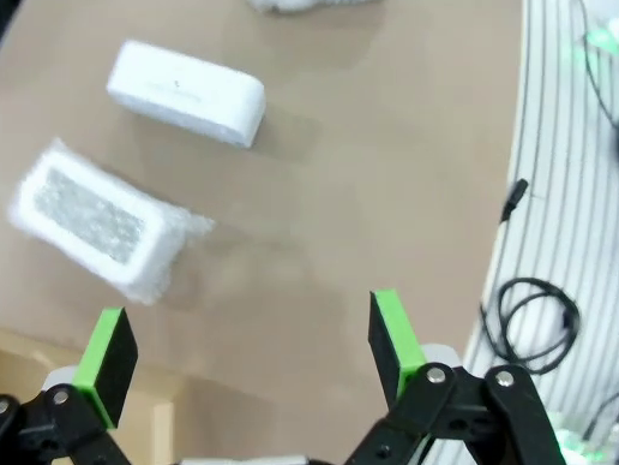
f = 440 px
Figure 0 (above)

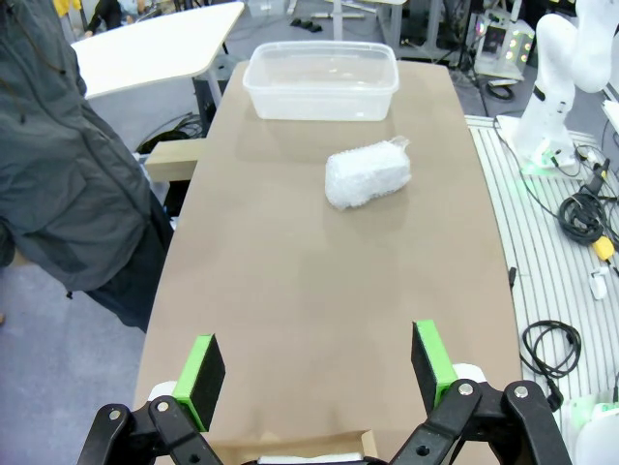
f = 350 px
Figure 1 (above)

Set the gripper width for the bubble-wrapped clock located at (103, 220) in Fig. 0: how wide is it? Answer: 0.081 metres
